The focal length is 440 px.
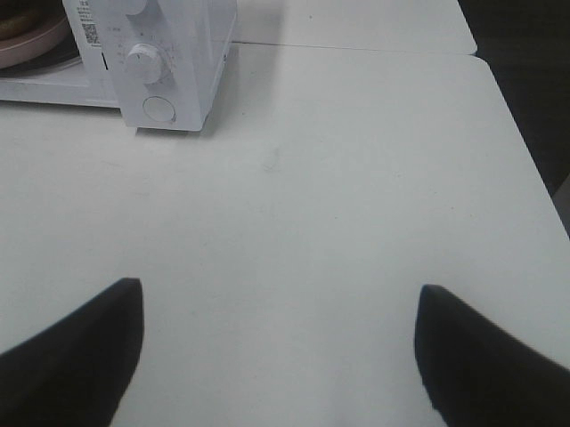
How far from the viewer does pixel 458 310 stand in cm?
10.3

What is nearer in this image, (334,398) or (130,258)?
(334,398)

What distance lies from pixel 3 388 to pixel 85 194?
1.453ft

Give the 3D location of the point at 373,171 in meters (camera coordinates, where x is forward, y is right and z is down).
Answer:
(0.506, 0.101, -0.030)

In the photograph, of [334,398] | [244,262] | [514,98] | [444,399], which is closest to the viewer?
[444,399]

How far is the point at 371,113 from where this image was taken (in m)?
0.58

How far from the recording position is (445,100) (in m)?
0.60

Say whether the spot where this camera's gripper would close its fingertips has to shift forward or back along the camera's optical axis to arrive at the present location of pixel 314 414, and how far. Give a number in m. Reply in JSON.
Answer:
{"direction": "forward", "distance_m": 0.207}

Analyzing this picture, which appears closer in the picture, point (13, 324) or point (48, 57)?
point (13, 324)

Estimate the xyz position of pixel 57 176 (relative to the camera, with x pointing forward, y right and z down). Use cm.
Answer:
(49.3, -25.0, -2.3)

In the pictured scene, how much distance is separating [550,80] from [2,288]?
2.19 m

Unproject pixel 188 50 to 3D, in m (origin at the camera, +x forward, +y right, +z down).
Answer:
(0.452, -0.098, -0.149)

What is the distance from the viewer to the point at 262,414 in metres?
0.33

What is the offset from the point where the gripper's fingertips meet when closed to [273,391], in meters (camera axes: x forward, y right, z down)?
(0.218, -0.009, 0.116)

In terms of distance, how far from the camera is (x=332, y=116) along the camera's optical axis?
1.884 feet

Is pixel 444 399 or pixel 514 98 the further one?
pixel 514 98

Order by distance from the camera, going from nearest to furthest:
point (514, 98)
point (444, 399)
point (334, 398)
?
1. point (444, 399)
2. point (334, 398)
3. point (514, 98)

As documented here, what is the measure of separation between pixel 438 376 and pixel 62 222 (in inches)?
16.89

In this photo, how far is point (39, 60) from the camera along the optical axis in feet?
1.80

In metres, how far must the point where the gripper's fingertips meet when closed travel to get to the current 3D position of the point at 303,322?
0.27

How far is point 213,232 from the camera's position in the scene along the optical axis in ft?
1.45

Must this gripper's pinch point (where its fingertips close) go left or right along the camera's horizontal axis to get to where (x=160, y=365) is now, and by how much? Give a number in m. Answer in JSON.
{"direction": "left", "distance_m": 0.098}

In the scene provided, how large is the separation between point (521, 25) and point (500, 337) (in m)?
2.65

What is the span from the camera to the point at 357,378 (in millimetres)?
346

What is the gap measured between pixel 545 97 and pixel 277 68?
166.4 cm

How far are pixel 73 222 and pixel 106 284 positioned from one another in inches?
3.45

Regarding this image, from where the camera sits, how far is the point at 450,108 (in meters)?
0.59
